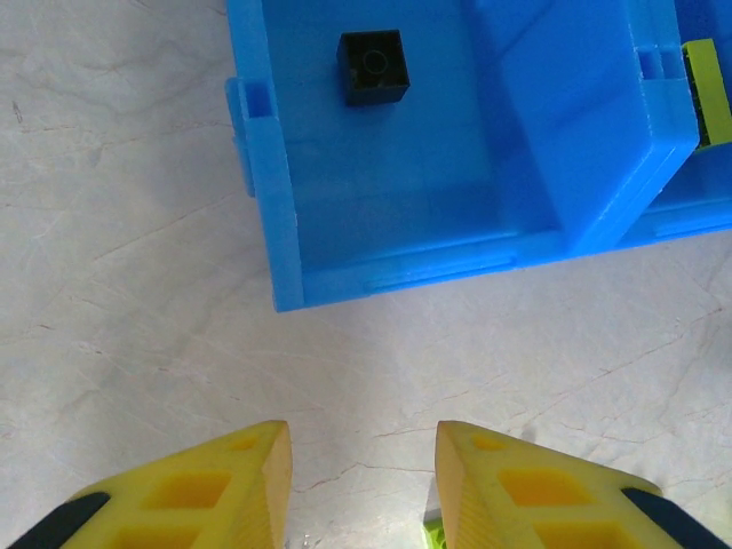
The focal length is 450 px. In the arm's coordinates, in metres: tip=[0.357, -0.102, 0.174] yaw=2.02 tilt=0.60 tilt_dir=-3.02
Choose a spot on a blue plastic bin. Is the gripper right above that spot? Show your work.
Blue plastic bin: pixel (542, 122)
Spot straight below the gripper: (300, 371)
Offset right in the picture ~ 0.114 m
Offset up in the picture ~ 0.123 m
Picture right, in the arm's axes = (cos(yaw), sin(yaw)) = (cos(2.02), sin(2.02)) = (-0.434, 0.901)
Picture up, in the arm's axes = (-sin(yaw), cos(yaw)) = (-0.901, -0.434)
Move = offset right * picture right + offset up * picture up = 0.114 * (-0.434, 0.901) + 0.123 * (-0.901, -0.434) = (-0.160, 0.049) m
Goal = tip + move = (0.357, -0.102) + (-0.160, 0.049) = (0.197, -0.053) m
Distance to move = sqrt((-0.160)**2 + 0.049**2) = 0.167 m
Lined up (within 0.02 m)? 0.167 >= 0.02, so no
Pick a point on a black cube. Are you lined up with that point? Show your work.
Black cube: pixel (372, 63)
Spot straight below the gripper: (300, 371)
Offset right in the picture ~ 0.035 m
Offset up in the picture ~ 0.163 m
Picture right, in the arm's axes = (cos(yaw), sin(yaw)) = (cos(2.02), sin(2.02)) = (-0.434, 0.901)
Picture up, in the arm's axes = (-sin(yaw), cos(yaw)) = (-0.901, -0.434)
Move = offset right * picture right + offset up * picture up = 0.035 * (-0.434, 0.901) + 0.163 * (-0.901, -0.434) = (-0.162, -0.039) m
Goal = tip + move = (0.357, -0.102) + (-0.162, -0.039) = (0.195, -0.141) m
Distance to move = sqrt((-0.162)**2 + (-0.039)**2) = 0.167 m
Lined up (within 0.02 m)? 0.167 >= 0.02, so no
